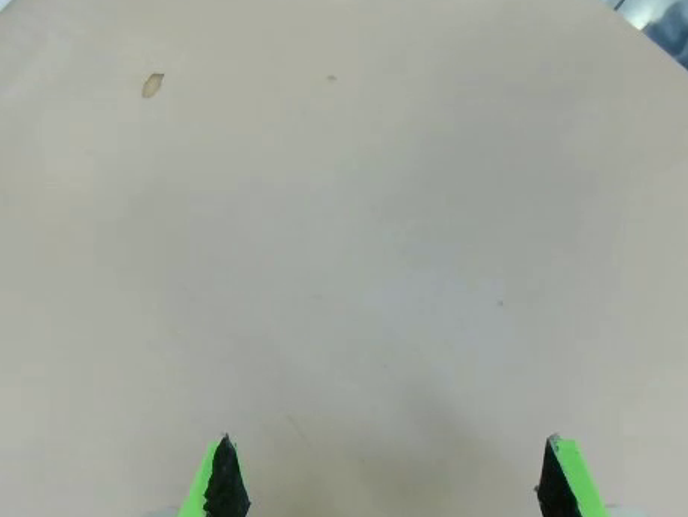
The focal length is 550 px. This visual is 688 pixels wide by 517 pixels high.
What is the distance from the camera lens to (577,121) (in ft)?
0.940

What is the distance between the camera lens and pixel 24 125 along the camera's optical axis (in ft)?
0.867

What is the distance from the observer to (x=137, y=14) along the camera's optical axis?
0.284m

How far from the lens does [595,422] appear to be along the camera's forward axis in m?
0.249

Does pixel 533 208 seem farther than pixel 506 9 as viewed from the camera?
No

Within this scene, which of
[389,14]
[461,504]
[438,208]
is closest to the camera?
[461,504]

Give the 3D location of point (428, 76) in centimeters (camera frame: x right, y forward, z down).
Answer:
(4.5, 28.5, -10.0)

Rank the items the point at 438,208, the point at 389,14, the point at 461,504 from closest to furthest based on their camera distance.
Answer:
the point at 461,504, the point at 438,208, the point at 389,14

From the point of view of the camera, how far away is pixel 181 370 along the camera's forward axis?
0.243 metres

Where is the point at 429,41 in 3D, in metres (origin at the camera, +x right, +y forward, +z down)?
(0.047, 0.291, -0.123)

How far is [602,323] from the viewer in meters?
0.261

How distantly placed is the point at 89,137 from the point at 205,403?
0.150 meters

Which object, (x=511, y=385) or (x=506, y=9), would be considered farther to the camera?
(x=506, y=9)

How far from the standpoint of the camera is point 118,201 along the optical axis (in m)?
0.258

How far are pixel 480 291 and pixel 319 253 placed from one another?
0.080 m

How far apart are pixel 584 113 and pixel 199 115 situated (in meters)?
0.214

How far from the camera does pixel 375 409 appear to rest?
245 millimetres

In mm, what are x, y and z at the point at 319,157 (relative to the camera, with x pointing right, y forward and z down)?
(-12, 270, -50)

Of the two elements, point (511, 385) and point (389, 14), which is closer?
point (511, 385)

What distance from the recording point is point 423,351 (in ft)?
0.826

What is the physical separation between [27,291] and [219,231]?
105 mm

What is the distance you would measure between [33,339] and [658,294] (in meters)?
0.329

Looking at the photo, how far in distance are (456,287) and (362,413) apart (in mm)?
75
